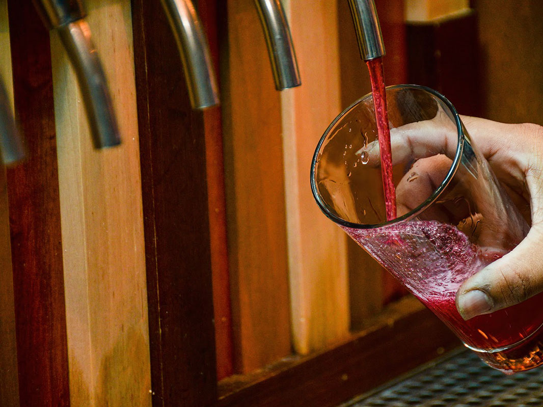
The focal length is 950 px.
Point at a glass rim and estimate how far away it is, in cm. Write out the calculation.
Position in the image: (421, 205)
Opposite edges: (321, 208), (460, 120)
Apparent size = sqrt((460 - 321)^2 + (208 - 120)^2) = 165 px
Physical size: about 7.6 cm
Distance = focal length * physical size / apparent size = 950 * 7.6 / 165 = 43.8 cm
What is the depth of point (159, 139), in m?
0.513
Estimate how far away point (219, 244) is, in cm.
58.2
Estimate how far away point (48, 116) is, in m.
0.487
